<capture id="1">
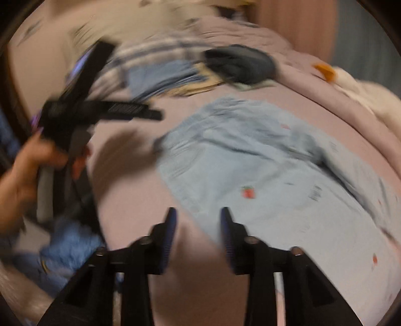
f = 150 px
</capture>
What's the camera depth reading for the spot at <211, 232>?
It's 16.1 cm away.
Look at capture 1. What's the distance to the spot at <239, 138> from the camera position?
I'd say 25.3 cm.
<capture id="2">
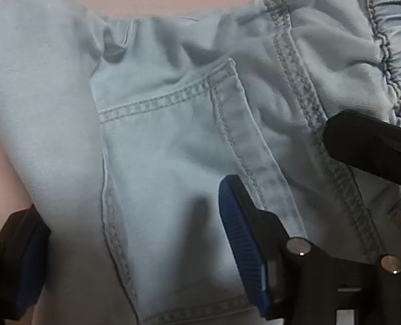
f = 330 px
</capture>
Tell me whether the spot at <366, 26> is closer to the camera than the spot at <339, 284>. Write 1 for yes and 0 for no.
0
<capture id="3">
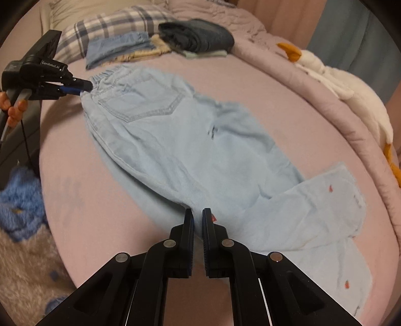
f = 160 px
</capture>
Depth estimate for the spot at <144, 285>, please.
The camera is 4.3 cm from the spot at <144, 285>.
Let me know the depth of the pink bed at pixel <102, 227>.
The pink bed at pixel <102, 227> sits about 12.1 cm away.
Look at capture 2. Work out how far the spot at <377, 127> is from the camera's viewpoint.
That's 10.6 cm.
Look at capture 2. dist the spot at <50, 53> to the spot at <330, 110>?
approx 11.0 cm
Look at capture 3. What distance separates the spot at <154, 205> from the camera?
12.6 cm.
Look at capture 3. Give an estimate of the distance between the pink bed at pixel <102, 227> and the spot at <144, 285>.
I'd say 10.9 cm.
